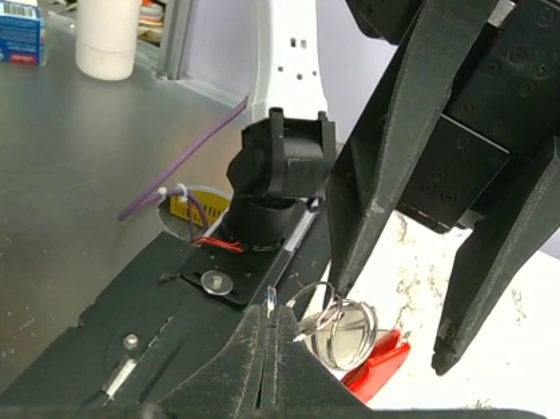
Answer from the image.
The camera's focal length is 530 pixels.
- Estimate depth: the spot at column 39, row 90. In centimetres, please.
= 66.9
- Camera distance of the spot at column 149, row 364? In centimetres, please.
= 40.4
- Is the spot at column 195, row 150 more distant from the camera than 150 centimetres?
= No
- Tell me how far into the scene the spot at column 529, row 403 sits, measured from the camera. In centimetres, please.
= 48.8
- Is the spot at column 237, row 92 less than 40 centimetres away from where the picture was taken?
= No
